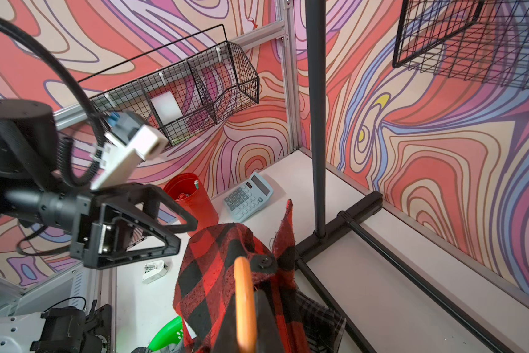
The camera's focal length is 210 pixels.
the calculator how wide
In m, please. Roughly is fine. approximately 0.15 meters
What's the camera depth reading for the calculator in m? Roughly is fine. approximately 0.65 meters
